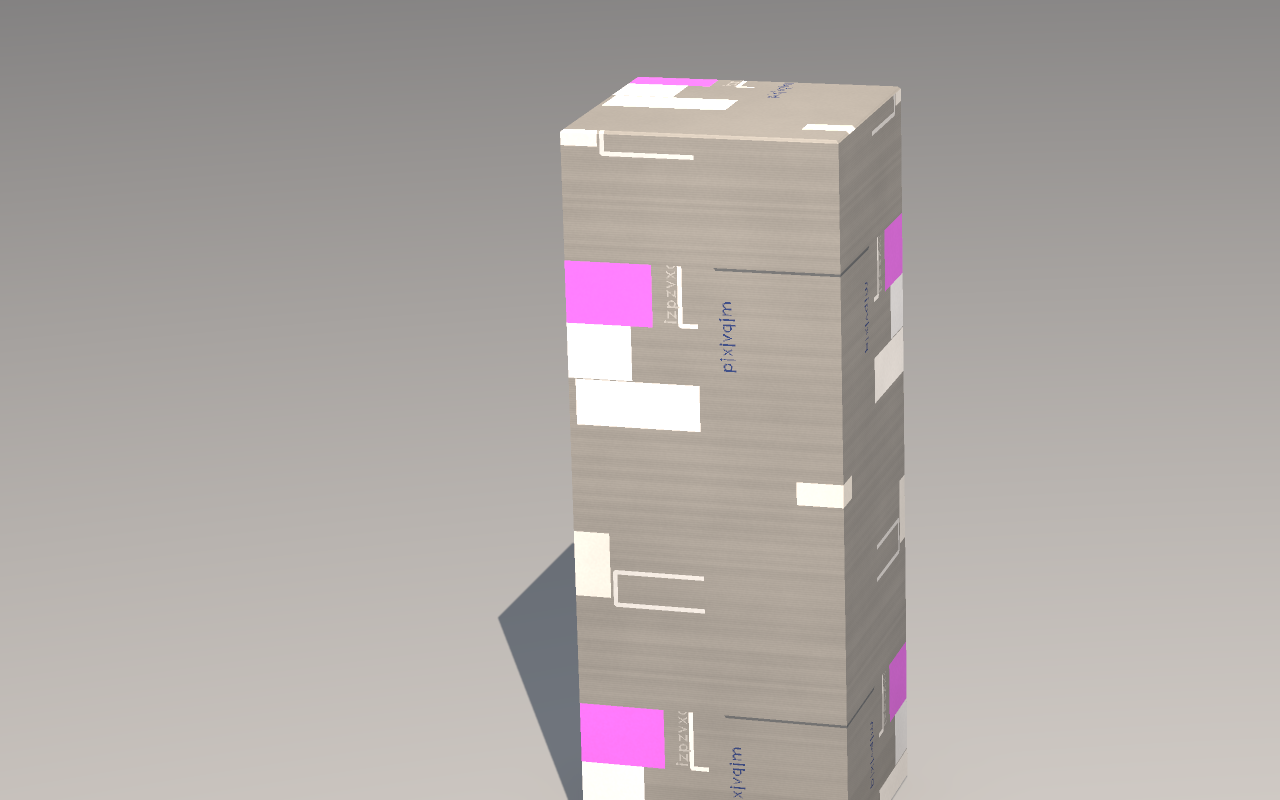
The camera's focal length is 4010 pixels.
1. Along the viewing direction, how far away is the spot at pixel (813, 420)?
Roughly 107.9 cm from the viewpoint.
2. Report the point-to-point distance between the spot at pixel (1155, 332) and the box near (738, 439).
I get 57.3 cm.
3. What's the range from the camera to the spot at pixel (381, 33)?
226.9 cm or so.
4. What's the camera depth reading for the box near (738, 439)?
It's 108.7 cm away.
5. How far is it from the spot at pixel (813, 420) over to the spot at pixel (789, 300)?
That's roughly 3.4 cm.
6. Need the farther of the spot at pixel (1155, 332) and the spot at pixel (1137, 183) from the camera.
The spot at pixel (1137, 183) sits farther back.
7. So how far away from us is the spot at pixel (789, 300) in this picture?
Depth: 107.1 cm.
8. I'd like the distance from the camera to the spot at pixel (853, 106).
109.4 cm.
